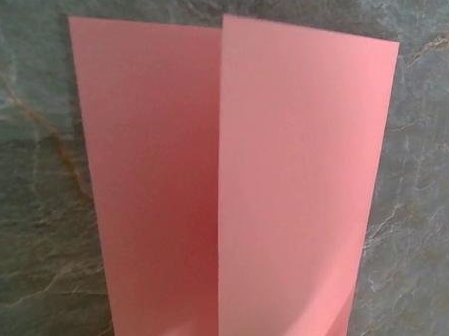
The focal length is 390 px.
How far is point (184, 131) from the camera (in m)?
0.086
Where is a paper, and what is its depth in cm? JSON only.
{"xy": [146, 74], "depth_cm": 7.6}
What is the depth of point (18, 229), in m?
0.070
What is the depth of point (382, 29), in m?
0.121
